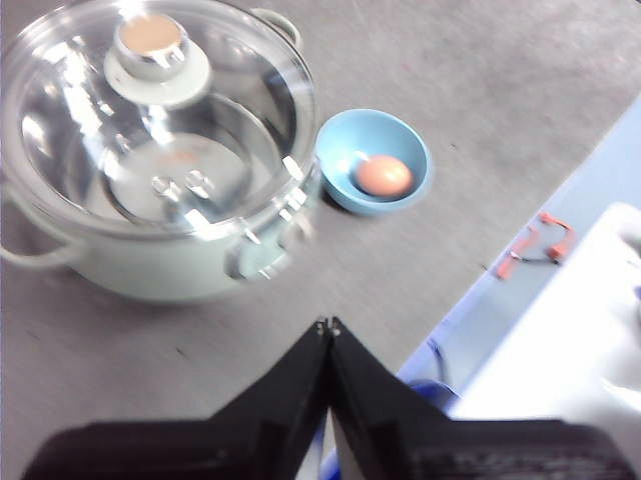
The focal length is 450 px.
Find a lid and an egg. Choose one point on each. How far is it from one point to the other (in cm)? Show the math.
Lid: at (151, 111), depth ≈ 32.8 cm
Egg: at (383, 177), depth ≈ 47.4 cm
Difference in the image plane ≈ 18.6 cm
Depth difference = 47.4 - 32.8 = 14.6 cm
Straight-line distance = sqrt(difference in the image plane^2 + depth difference^2) = sqrt(18.6^2 + 14.6^2) = 23.6 cm
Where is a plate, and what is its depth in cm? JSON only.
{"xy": [346, 150], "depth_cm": 50.0}
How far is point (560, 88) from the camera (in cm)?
62.6
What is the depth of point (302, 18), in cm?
61.5
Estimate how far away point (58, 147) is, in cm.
36.8
